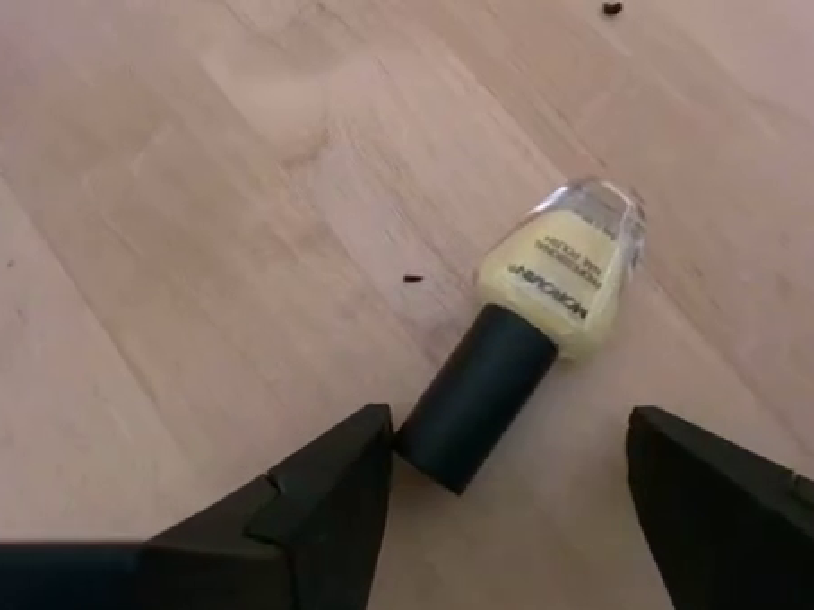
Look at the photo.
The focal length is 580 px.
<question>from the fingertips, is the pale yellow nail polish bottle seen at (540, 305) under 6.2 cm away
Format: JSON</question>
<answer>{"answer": true}</answer>
